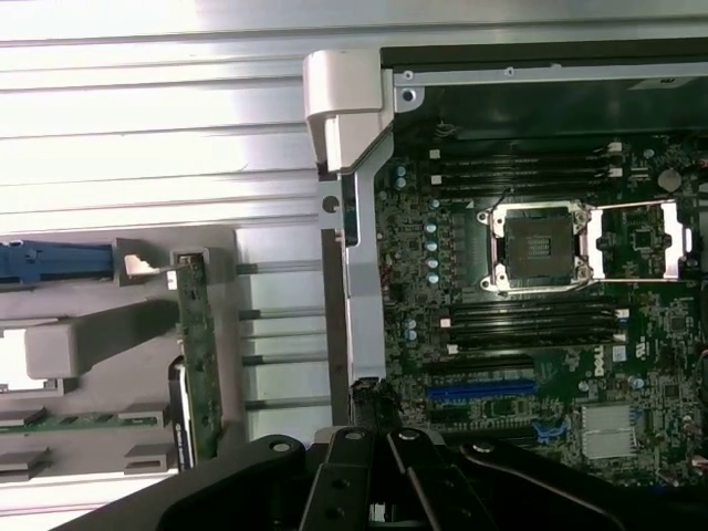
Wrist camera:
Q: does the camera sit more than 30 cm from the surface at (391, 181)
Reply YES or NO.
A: YES
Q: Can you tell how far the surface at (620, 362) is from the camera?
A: 37.1 cm
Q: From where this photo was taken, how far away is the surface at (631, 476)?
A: 37.5 cm
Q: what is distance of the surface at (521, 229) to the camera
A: 36.1 cm
